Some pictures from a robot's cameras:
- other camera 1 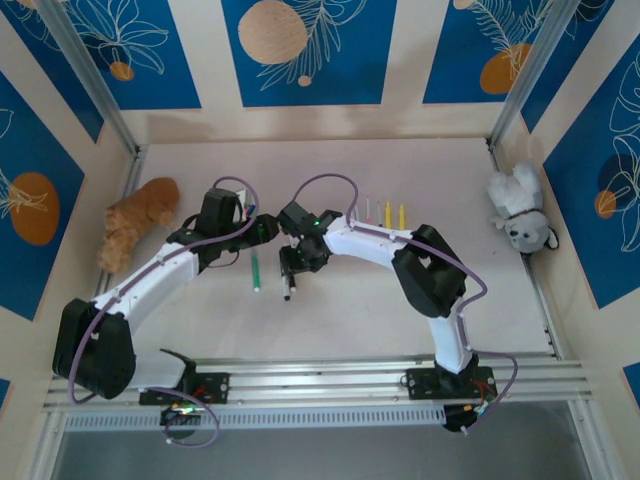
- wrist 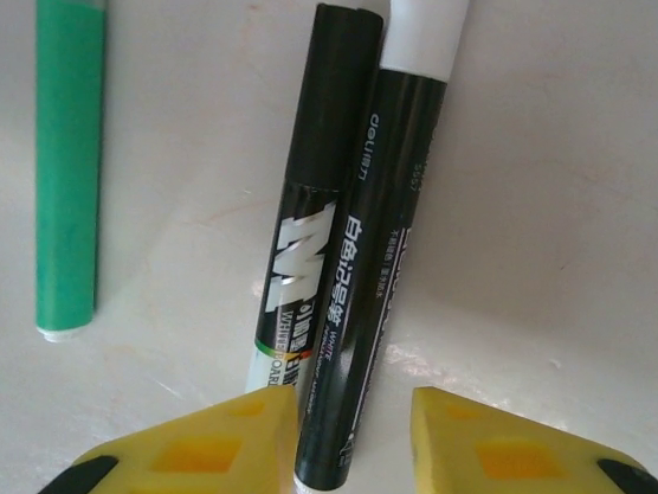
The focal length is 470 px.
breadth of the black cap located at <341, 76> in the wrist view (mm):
14
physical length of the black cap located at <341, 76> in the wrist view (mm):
38
